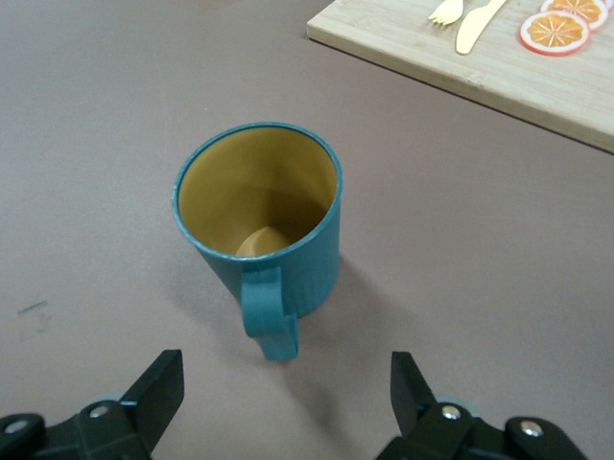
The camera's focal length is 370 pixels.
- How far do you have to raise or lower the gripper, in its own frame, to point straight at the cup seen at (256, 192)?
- 82 mm up
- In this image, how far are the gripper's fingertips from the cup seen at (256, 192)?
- approx 122 mm
